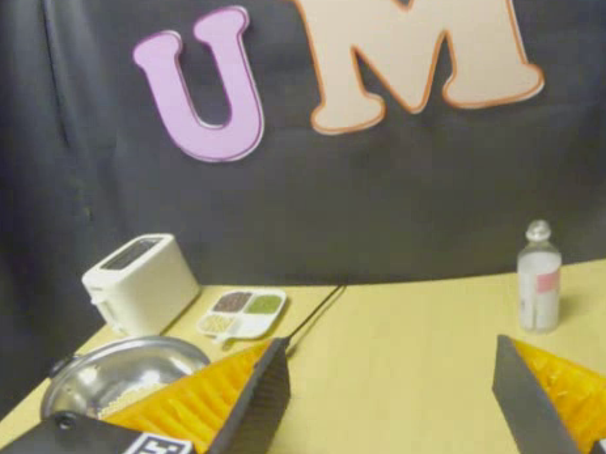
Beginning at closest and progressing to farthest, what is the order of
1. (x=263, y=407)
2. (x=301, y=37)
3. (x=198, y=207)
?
(x=263, y=407), (x=301, y=37), (x=198, y=207)

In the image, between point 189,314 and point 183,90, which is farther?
point 189,314

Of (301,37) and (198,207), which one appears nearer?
(301,37)

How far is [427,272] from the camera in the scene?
747 mm

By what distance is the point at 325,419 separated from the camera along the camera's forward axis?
1.724 ft

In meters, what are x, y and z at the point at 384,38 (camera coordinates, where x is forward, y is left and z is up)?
(0.549, -0.110, 0.312)

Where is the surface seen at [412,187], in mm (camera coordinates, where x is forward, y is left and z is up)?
(667, -179, 72)

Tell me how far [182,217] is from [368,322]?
0.46 meters

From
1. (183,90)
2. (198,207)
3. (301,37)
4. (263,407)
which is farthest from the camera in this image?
(198,207)

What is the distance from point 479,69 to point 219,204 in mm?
556

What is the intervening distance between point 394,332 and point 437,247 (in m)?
0.19

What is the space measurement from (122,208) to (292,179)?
0.47m

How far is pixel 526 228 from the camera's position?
63.5 cm

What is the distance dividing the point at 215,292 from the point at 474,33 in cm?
77.3

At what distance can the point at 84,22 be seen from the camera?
0.74 metres

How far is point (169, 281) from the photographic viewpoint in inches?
33.15

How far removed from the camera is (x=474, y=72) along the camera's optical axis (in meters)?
0.53

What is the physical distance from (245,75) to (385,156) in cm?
28.3

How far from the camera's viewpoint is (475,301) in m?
0.66

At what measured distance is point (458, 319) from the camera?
632 mm

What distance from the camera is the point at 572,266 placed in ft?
2.09

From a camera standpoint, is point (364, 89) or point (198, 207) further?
point (198, 207)

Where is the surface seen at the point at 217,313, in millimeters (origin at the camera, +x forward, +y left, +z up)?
(819, 175, -198)
